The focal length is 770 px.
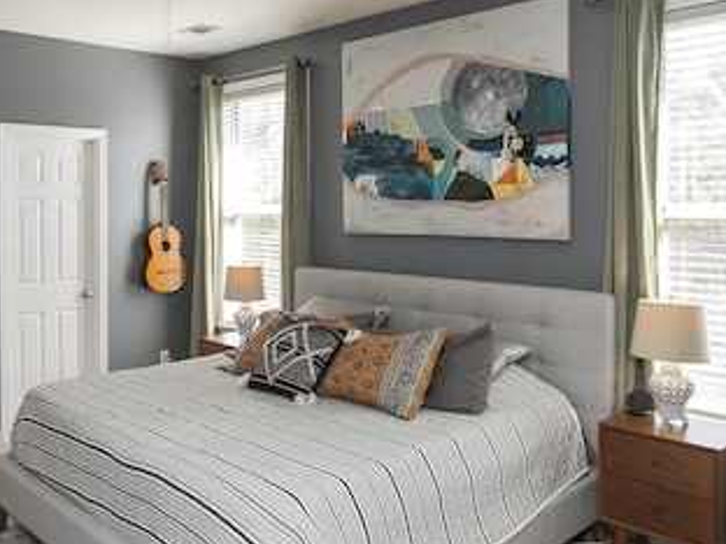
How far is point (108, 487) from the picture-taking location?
2788 mm

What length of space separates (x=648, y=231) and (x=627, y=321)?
1.35 feet

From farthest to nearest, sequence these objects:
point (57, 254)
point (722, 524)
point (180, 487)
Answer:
1. point (57, 254)
2. point (722, 524)
3. point (180, 487)

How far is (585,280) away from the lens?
3.87 m

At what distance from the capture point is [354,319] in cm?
411

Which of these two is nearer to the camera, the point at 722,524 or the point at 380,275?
the point at 722,524

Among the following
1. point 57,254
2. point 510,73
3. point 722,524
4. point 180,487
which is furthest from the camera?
point 57,254

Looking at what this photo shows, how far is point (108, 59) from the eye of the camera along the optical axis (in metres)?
5.19

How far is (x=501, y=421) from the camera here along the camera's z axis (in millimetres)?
3230

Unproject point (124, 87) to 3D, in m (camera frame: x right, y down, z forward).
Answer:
(-1.74, -1.35, 5.30)

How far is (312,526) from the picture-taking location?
2322mm

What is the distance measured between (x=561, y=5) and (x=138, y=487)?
114 inches

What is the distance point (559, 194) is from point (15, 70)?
11.3 feet

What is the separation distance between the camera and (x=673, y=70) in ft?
11.6

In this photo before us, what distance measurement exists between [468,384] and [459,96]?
1649 mm

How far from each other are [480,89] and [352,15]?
3.35 feet

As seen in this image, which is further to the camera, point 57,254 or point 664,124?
point 57,254

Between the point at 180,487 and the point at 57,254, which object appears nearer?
the point at 180,487

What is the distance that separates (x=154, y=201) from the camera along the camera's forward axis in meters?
5.58

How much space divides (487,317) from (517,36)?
4.69ft

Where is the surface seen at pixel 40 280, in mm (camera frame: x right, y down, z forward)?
(-2205, 63, 5008)

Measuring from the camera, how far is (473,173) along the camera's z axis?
13.7 feet

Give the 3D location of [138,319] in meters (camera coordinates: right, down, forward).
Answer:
(-1.67, 0.35, 5.55)
